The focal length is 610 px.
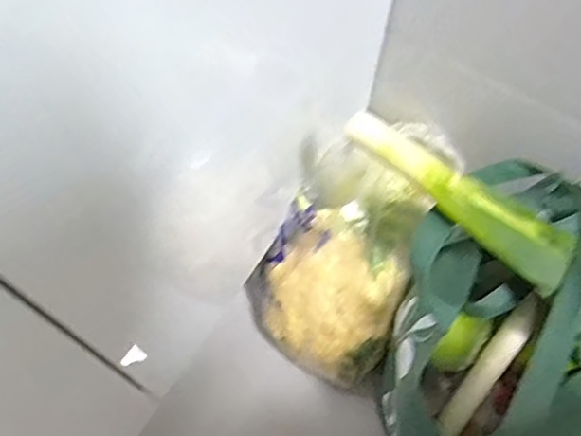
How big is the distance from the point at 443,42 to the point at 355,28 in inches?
3.44

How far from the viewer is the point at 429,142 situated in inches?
26.31

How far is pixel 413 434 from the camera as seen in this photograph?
503mm

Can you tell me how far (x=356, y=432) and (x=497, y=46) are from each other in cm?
44.7

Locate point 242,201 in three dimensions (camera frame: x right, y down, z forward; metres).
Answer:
(-0.054, -0.019, 0.691)

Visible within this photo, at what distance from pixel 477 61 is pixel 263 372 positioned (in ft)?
1.356

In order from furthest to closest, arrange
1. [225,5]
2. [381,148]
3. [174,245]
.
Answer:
[174,245], [225,5], [381,148]

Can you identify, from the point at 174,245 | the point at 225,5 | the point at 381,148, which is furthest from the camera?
the point at 174,245

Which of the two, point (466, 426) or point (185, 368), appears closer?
point (466, 426)

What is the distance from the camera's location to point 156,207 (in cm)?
67.0

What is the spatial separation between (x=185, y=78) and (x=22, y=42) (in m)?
0.156

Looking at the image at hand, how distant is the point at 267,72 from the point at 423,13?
16.7 cm

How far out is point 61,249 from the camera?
0.634 meters

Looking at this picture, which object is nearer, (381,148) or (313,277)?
(381,148)

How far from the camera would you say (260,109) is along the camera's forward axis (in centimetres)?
66.2

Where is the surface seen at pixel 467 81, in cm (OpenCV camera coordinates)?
(18.3, -14.0, 63.3)

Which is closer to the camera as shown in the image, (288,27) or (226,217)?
(288,27)

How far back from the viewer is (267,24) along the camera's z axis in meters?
0.615

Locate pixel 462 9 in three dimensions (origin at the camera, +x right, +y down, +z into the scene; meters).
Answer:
(0.165, -0.200, 0.589)

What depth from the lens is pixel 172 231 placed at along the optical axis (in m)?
0.680

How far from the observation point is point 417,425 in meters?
0.492

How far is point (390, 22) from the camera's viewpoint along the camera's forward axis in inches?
23.96

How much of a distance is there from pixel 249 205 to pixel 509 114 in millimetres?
295
